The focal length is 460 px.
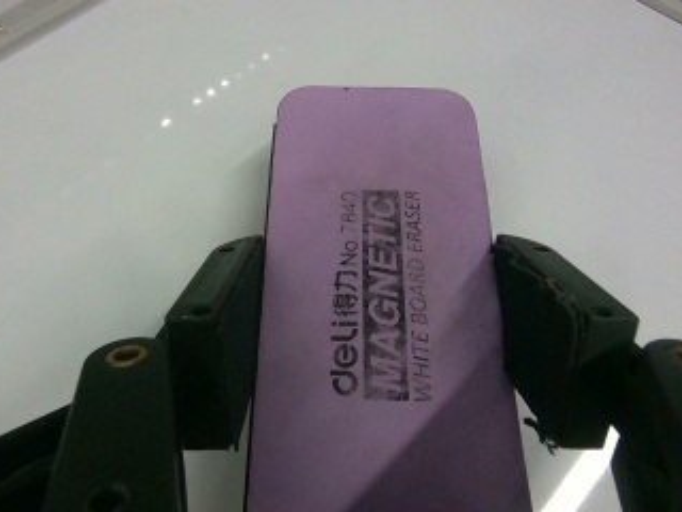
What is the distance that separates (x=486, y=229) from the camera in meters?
0.09

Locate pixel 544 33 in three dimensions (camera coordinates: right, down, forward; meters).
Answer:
(0.076, -0.083, 0.172)

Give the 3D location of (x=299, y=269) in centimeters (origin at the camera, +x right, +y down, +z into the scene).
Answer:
(-0.8, 0.3, 8.9)

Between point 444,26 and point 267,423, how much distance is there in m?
0.16

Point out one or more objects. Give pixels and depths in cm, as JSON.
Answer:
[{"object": "purple magnetic whiteboard eraser", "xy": [380, 310], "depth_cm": 8.5}]

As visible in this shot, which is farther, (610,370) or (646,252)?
(646,252)

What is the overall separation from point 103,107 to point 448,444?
14.7 cm

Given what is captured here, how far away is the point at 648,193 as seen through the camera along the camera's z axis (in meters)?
0.14

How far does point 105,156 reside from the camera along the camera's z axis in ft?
0.47

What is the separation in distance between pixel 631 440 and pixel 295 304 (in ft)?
0.18

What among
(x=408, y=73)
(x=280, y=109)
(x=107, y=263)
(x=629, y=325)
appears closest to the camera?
(x=629, y=325)

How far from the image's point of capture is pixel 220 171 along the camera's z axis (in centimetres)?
14.3

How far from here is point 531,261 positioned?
3.21 inches

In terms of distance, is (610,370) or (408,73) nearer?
(610,370)

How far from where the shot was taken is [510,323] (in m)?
0.08

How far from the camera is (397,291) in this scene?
8.7cm

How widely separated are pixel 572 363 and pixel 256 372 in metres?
0.05

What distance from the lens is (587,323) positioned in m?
0.07
